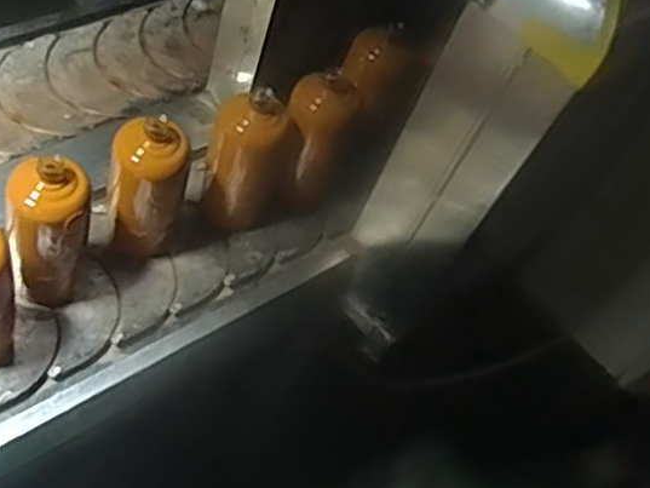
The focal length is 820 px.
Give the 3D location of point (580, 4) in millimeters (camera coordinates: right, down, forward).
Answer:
(194, -187, 673)

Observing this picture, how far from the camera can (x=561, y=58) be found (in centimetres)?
69.3

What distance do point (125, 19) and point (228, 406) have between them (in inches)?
24.18

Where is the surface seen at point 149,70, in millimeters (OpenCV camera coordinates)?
(-248, -242, 1118)

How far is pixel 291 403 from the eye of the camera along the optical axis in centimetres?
134.7

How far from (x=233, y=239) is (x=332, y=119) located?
184 millimetres

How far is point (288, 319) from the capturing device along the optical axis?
1285 millimetres

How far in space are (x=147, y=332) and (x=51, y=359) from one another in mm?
107

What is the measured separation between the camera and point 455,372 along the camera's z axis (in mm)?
1434

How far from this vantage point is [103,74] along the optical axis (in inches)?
42.88

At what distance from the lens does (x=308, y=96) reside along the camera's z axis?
935 millimetres

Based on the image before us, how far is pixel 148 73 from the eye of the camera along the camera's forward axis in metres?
1.115

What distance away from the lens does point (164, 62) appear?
1136 millimetres

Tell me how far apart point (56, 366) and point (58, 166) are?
0.213m

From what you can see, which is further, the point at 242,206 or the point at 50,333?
the point at 242,206

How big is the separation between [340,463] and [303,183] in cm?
60.8

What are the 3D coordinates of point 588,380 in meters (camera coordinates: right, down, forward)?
(0.454, 0.241, 1.520)

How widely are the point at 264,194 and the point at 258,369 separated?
41.1 centimetres

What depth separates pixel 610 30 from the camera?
0.665 m
